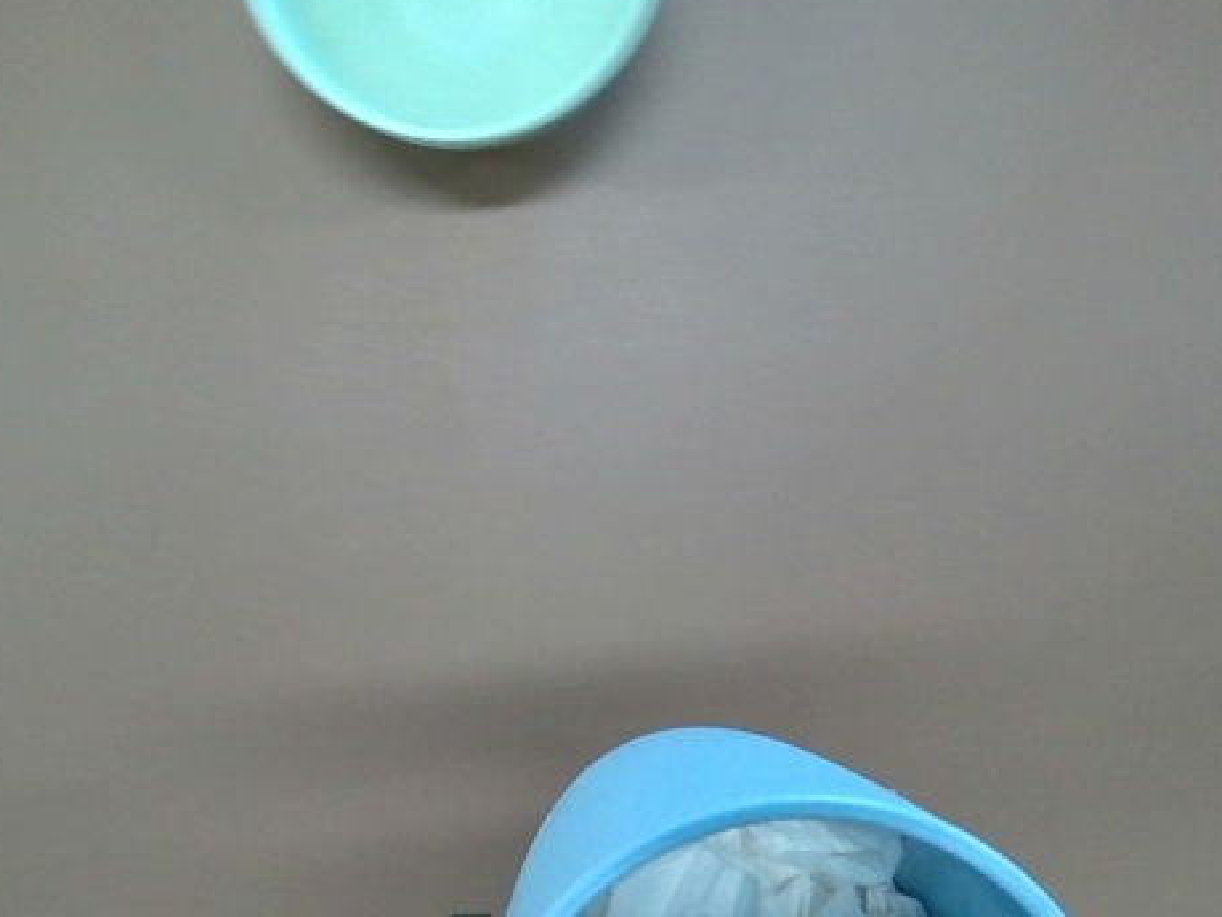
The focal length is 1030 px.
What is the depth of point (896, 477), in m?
0.396
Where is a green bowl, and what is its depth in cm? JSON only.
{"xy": [447, 30], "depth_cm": 36.4}
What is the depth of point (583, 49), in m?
0.350
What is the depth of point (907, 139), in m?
0.384
